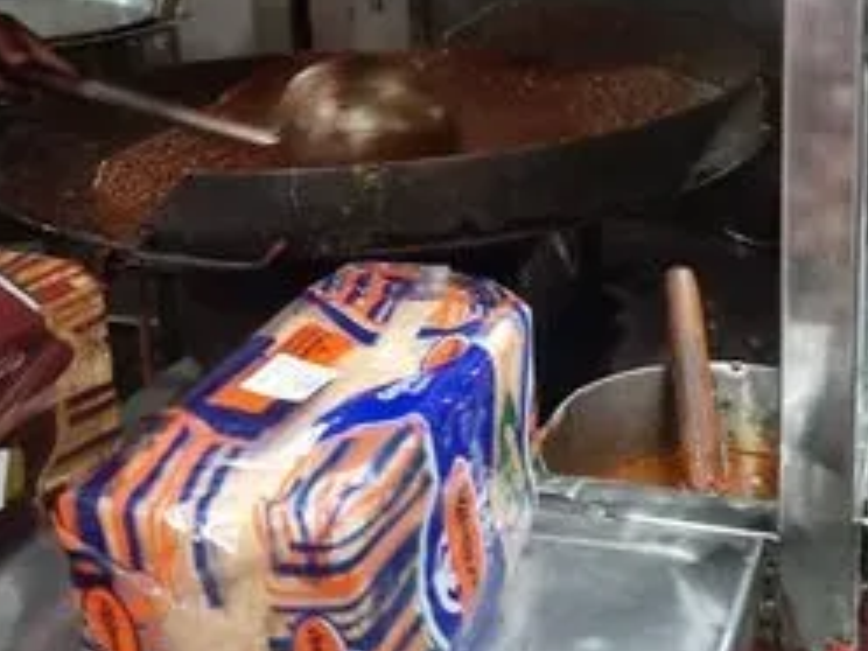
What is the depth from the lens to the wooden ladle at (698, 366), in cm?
108.9
